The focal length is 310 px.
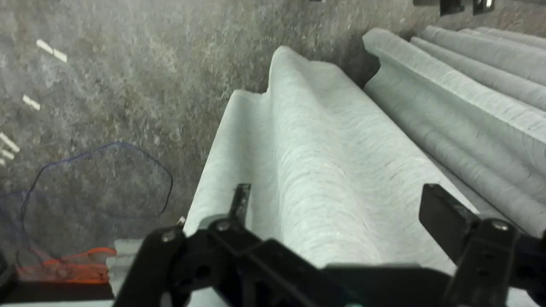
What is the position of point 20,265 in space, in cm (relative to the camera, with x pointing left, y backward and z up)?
(168.1, -206.7, -73.9)

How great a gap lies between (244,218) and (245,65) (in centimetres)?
138.9

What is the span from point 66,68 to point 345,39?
4.208 ft

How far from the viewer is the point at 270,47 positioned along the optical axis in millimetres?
1404

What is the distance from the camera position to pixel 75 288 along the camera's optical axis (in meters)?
2.097

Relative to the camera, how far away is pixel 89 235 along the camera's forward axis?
1946 mm

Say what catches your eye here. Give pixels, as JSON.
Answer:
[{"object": "curtain", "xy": [306, 137]}]

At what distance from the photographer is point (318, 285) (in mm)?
78

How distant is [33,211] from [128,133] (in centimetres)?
85.0

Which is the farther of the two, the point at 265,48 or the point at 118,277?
the point at 118,277

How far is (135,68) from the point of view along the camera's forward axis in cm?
144.7

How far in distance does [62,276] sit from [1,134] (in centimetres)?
105.3

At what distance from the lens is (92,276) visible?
211.5 cm

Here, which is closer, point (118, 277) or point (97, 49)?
point (97, 49)

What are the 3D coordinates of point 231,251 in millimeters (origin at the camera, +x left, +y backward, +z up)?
(14, -101, -31)

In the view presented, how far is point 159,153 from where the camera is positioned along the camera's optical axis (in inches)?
65.42

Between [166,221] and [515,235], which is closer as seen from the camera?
[515,235]

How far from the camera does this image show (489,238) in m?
0.106
